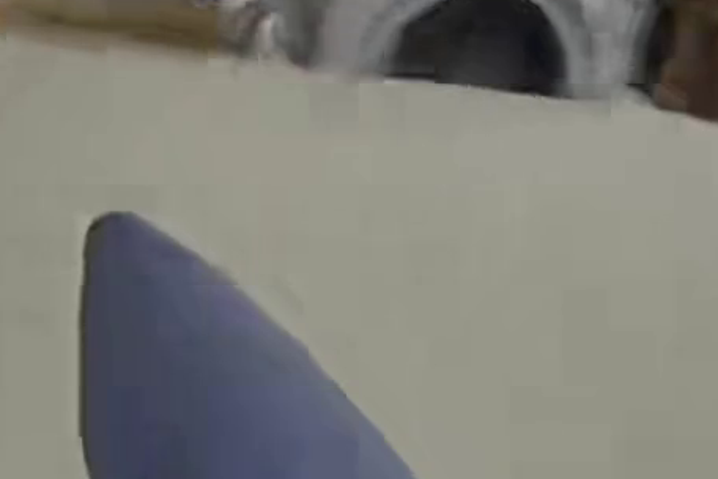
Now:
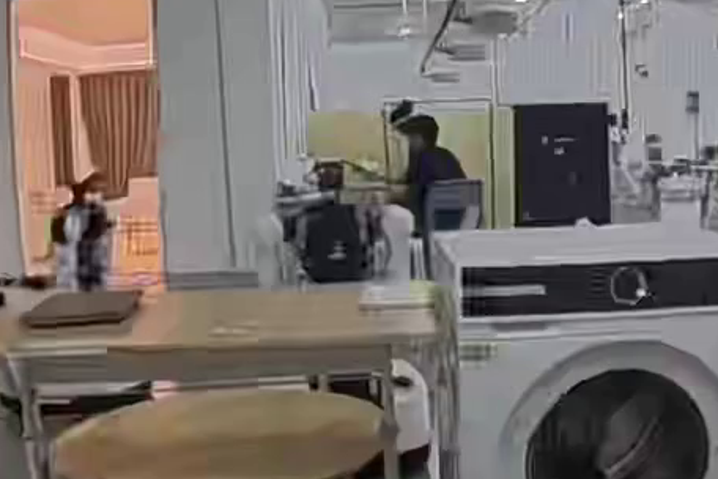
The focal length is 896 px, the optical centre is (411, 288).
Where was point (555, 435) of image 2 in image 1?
[414, 47]
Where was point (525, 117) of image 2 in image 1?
out of view
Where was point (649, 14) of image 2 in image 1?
out of view
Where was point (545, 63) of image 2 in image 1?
out of view
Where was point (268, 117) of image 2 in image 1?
out of view
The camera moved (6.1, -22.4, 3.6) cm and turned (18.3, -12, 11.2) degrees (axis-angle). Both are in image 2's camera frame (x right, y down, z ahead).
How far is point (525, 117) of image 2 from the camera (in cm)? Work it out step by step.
Same point in image 1: out of view, so can't triangulate
Depth ≈ 783.1 cm
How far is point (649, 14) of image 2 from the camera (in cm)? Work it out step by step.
Same point in image 1: out of view, so can't triangulate
Depth ≈ 766.0 cm
